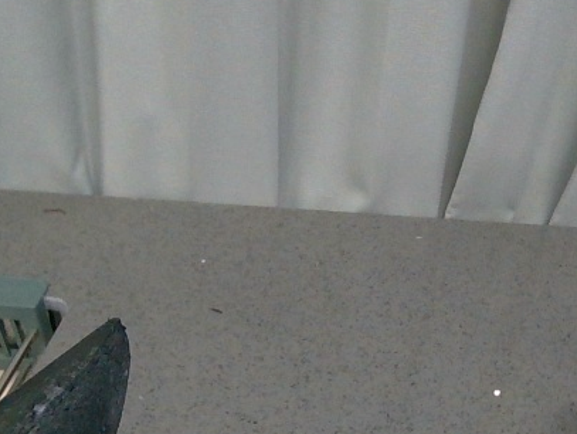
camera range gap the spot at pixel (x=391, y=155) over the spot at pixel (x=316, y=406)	190 mm.
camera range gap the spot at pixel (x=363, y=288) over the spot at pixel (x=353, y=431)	138 mm.
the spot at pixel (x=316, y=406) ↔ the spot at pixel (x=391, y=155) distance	297 mm.
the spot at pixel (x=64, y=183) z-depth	672 mm.
